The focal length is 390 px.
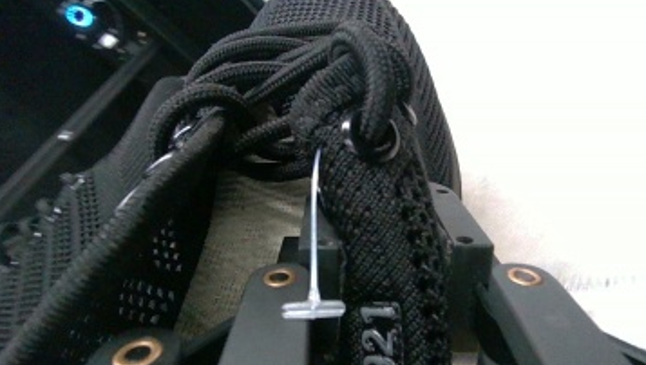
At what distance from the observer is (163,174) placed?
86 mm

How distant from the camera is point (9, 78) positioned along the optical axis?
117.0cm

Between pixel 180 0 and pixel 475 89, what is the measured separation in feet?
3.94

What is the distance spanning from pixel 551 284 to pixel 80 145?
134.6 cm

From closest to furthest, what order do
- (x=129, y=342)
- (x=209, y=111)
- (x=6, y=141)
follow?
(x=129, y=342)
(x=209, y=111)
(x=6, y=141)

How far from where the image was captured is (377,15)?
12.0 centimetres

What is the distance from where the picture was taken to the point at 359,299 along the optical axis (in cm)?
7.4

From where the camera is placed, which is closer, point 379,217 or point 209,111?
point 379,217

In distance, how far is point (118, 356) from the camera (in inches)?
2.31

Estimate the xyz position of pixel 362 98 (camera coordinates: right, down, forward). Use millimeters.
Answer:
(8, -17, 81)

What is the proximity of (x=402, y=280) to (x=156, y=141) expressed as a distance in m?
0.07

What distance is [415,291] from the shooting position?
73 mm

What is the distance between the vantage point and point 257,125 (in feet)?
0.34

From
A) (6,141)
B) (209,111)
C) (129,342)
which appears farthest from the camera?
(6,141)

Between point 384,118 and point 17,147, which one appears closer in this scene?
point 384,118

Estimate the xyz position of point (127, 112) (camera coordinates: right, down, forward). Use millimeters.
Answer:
(-627, -224, 1303)

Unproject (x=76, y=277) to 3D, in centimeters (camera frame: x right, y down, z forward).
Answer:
(-4.4, 1.7, 7.1)

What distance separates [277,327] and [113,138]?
4.463ft

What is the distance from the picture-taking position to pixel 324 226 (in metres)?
0.08

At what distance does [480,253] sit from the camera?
0.07 m

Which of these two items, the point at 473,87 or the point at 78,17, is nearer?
the point at 473,87

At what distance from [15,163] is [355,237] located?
132.2 cm

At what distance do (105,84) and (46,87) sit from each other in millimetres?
158
